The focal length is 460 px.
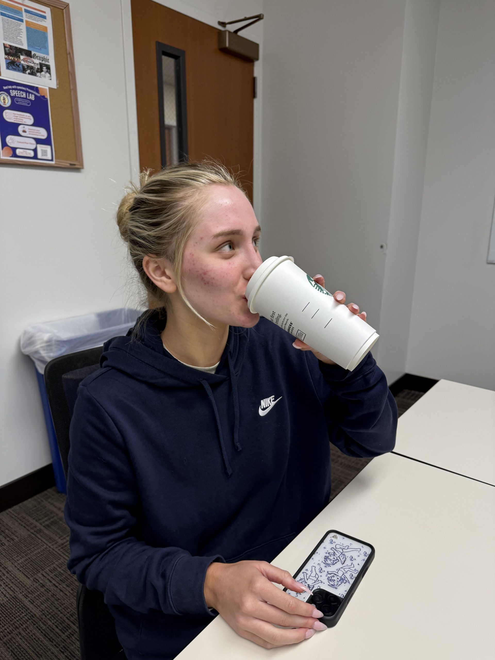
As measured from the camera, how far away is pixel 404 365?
3.18 m

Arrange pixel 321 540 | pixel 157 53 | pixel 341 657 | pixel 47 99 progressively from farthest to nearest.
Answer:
pixel 157 53, pixel 47 99, pixel 321 540, pixel 341 657

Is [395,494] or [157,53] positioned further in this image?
[157,53]

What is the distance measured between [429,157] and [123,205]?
8.12ft

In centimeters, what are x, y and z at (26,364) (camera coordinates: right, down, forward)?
(-96, 15, 198)

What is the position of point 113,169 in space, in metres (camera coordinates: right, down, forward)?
(-0.63, -0.75, 2.15)

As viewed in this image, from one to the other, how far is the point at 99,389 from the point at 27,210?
4.55ft

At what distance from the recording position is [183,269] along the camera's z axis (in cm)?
82

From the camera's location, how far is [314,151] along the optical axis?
112 inches

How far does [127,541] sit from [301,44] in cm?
292

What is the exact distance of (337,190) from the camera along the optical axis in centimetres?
278

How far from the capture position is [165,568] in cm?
65

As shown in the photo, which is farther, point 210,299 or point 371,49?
point 371,49

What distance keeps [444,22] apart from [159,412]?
9.67ft

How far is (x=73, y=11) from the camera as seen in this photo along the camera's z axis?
1880 mm

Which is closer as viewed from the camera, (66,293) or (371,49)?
(66,293)

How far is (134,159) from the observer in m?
2.22

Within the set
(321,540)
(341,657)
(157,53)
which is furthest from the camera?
(157,53)

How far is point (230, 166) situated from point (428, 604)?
262cm

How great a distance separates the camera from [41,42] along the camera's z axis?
179 centimetres

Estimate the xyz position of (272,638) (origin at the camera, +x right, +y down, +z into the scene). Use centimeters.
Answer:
(3, 38, 56)

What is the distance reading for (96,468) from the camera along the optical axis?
0.74m

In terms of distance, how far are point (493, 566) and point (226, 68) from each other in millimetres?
2796
